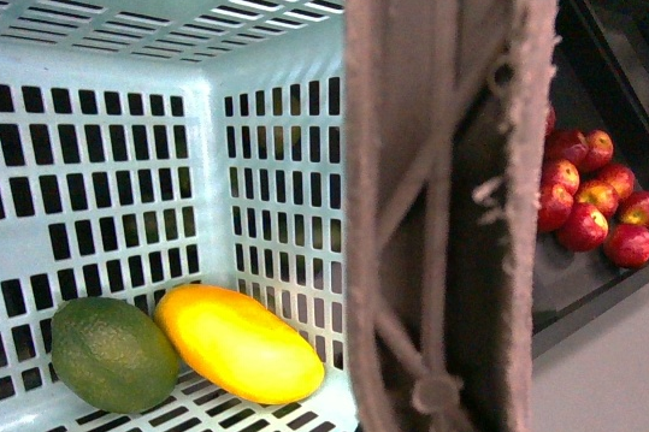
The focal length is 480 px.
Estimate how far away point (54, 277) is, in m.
0.276
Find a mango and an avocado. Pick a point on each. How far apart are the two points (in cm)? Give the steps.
Mango: at (239, 342), depth: about 28.5 cm
Avocado: at (112, 353), depth: about 26.2 cm
Offset across the image: about 6.3 cm
Depth offset = 28.5 - 26.2 = 2.3 cm
Total distance = sqrt(offset across the image^2 + depth offset^2) = sqrt(6.3^2 + 2.3^2) = 6.7 cm
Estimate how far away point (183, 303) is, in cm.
29.5
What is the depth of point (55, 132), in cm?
26.2
